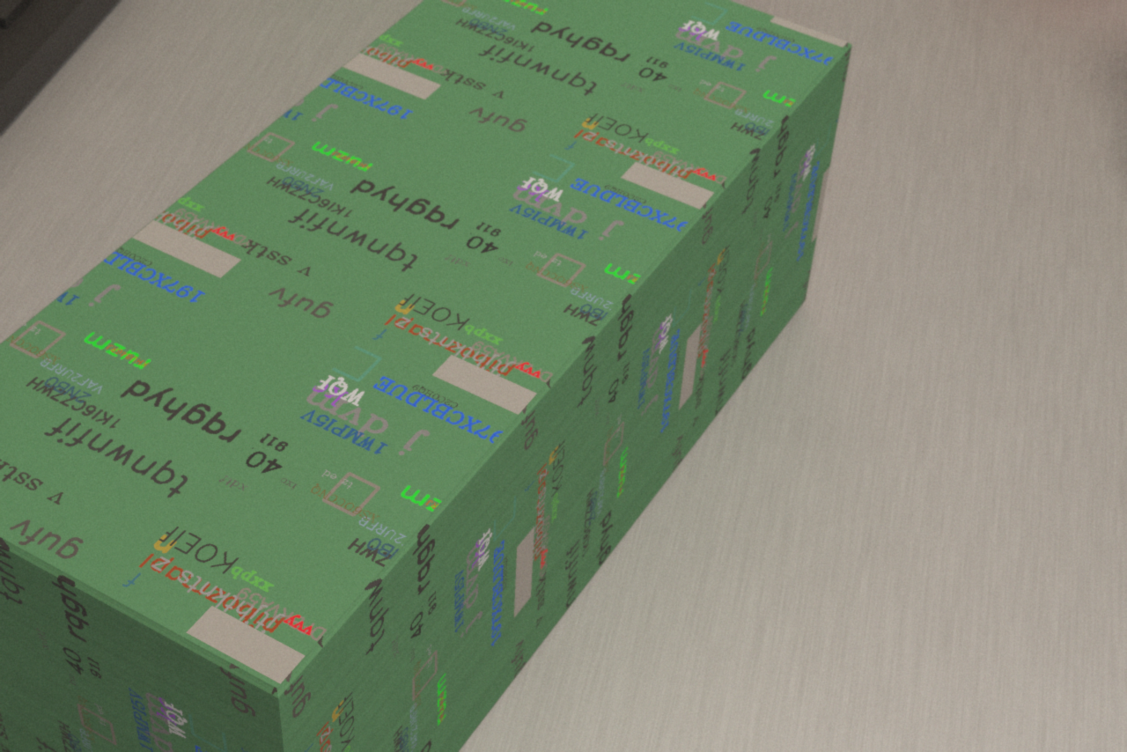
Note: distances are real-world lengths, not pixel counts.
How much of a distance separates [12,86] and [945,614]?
0.249 metres

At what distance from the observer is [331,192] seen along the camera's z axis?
1.054 ft

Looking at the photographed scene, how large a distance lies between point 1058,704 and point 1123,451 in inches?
2.73

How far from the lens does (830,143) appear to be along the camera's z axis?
0.377m

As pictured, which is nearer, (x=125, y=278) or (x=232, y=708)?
(x=232, y=708)

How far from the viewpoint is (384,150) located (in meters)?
0.331

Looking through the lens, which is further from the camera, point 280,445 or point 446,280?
point 446,280

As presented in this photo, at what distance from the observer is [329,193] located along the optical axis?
0.321m

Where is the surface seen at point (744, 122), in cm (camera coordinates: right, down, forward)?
(3.3, -4.7, 34.2)

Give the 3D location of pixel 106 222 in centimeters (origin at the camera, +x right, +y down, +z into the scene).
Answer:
(-10.4, -3.5, 41.9)

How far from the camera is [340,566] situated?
0.261m

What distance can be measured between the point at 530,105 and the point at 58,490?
0.120 metres

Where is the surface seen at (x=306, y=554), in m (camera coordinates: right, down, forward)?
(-0.036, 0.025, 0.263)

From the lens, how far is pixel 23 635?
10.87 inches

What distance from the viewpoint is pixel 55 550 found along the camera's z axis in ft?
0.856

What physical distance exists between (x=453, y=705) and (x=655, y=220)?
90 mm

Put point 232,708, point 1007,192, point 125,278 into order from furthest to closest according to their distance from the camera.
point 1007,192, point 125,278, point 232,708

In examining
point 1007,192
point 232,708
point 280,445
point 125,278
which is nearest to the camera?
point 232,708

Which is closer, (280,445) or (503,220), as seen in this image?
(280,445)

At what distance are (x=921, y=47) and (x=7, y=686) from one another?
0.299 meters

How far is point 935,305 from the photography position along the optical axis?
412 millimetres

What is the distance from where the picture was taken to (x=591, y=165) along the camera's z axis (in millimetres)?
330
